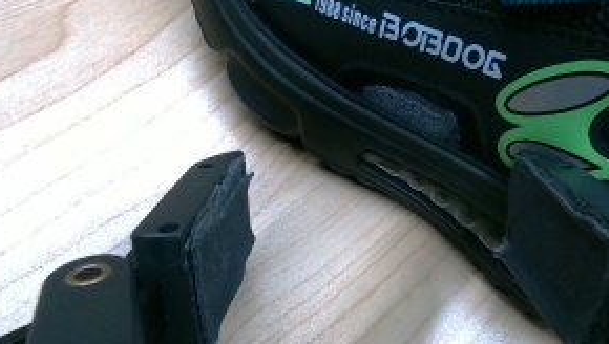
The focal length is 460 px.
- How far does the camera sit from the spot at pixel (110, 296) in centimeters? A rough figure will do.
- 6 centimeters
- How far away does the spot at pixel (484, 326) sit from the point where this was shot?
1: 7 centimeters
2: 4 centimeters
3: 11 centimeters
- 3
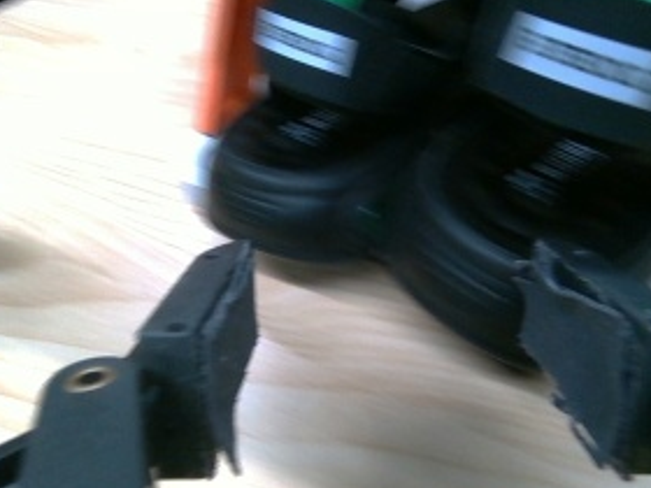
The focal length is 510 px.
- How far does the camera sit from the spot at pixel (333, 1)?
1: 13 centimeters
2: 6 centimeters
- 1
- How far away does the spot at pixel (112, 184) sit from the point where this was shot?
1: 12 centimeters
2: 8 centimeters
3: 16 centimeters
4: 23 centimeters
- 4
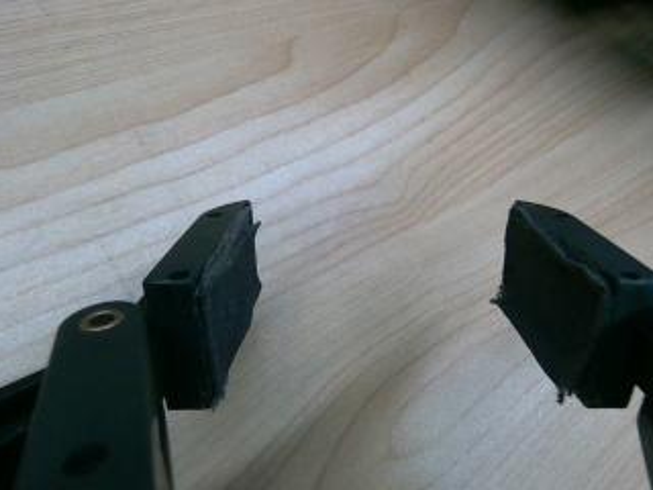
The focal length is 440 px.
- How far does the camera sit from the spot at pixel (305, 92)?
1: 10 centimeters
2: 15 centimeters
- 2
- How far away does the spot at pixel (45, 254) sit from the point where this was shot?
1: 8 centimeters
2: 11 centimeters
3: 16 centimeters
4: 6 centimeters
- 2
